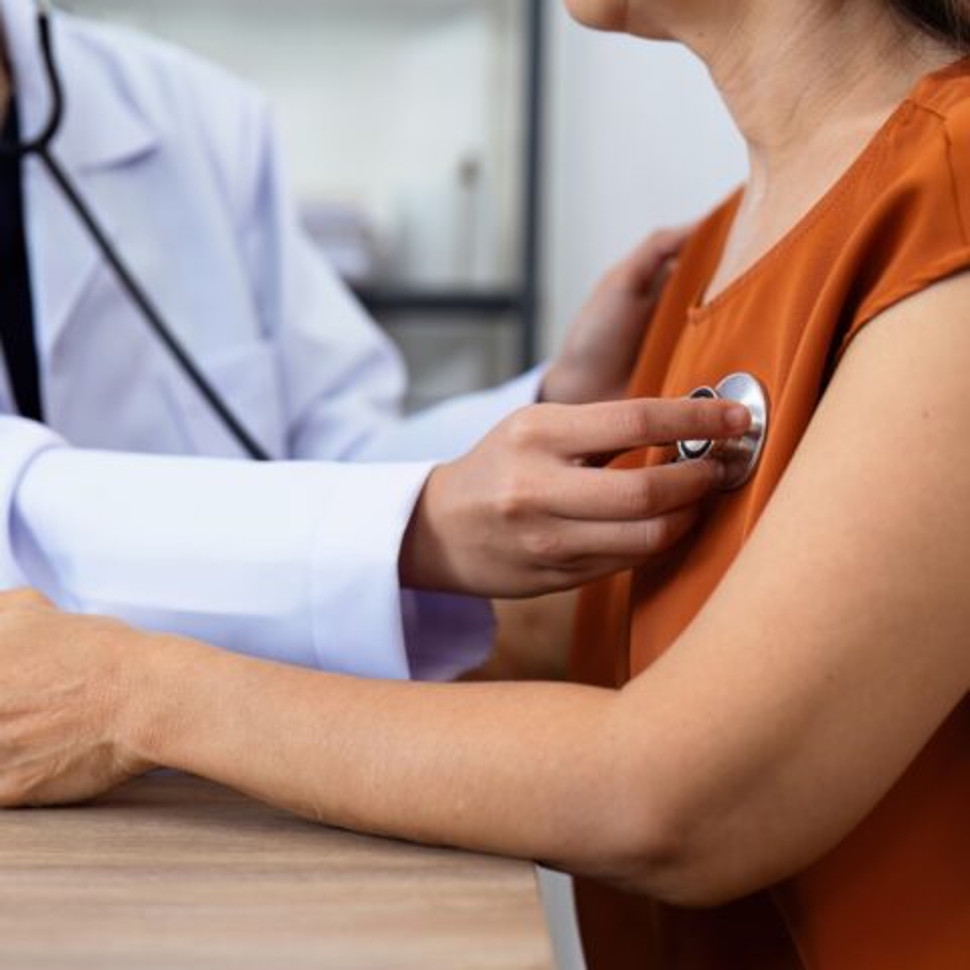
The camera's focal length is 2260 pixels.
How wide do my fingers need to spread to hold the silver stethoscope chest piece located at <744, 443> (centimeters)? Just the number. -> 4.5
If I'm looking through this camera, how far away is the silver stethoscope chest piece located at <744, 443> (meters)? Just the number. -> 0.862
